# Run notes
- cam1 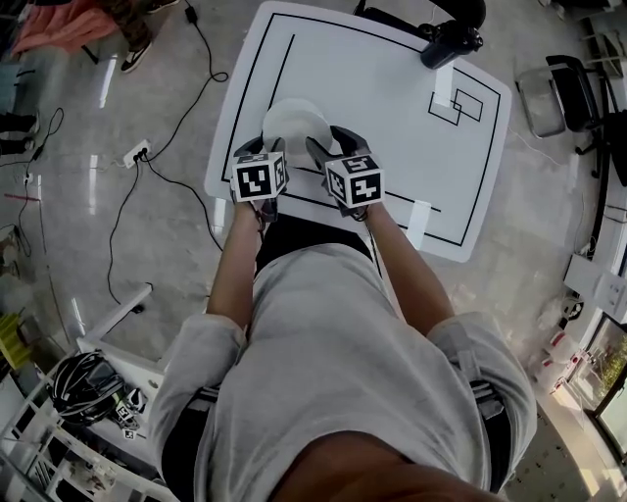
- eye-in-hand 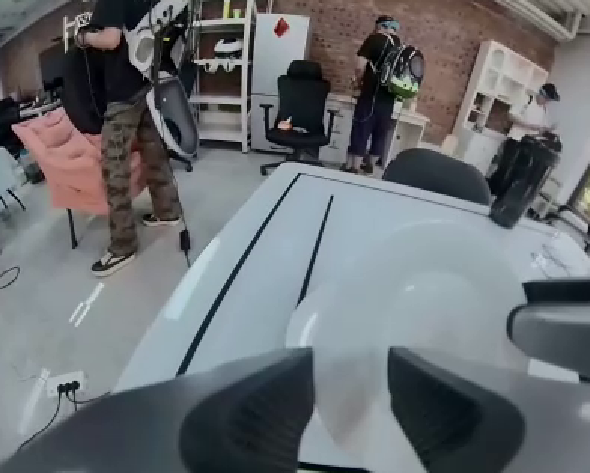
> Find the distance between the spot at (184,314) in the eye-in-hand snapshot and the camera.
0.21 metres
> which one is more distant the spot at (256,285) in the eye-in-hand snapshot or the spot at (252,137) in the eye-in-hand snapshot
the spot at (252,137) in the eye-in-hand snapshot
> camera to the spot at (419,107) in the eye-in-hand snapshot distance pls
2.41 metres
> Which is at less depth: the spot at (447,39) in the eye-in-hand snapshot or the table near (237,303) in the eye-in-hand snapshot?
the table near (237,303) in the eye-in-hand snapshot
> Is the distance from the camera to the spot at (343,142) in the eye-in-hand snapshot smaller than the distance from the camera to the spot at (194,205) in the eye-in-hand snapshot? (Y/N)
N
